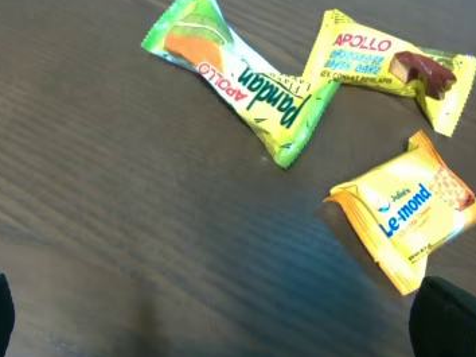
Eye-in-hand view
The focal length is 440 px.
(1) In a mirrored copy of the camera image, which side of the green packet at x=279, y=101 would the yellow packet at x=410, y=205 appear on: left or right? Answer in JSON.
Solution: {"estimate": "left"}
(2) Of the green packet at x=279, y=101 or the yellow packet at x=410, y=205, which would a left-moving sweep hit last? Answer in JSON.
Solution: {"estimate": "the green packet"}
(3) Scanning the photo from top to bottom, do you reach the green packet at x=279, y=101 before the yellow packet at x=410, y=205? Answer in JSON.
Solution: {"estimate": "yes"}
